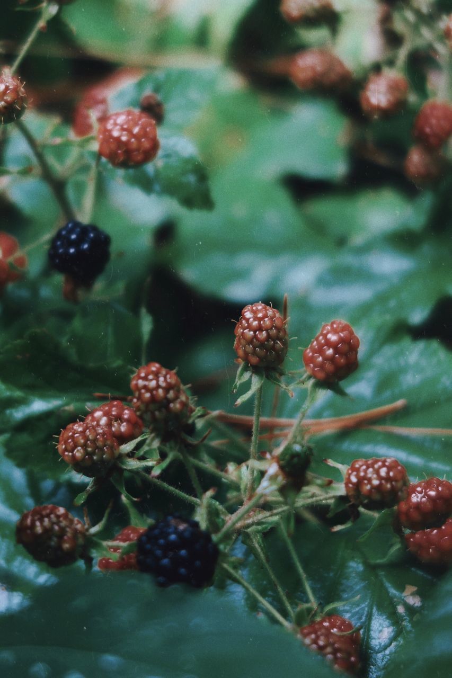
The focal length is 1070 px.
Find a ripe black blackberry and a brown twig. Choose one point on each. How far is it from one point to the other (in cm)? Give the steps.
Ripe black blackberry: at (177, 552), depth ≈ 23.5 cm
Brown twig: at (315, 422), depth ≈ 31.3 cm
Offset across the image ≈ 4.3 cm
Depth offset = 31.3 − 23.5 = 7.8 cm
Straight-line distance = √(offset across the image² + depth offset²) = √(4.3² + 7.8²) = 8.9 cm
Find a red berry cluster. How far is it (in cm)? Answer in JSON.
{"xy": [116, 420], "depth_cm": 25.9}
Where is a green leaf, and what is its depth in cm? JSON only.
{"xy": [170, 174], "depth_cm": 31.3}
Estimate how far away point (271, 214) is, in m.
0.389
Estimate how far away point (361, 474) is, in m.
0.246
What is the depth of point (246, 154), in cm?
41.6
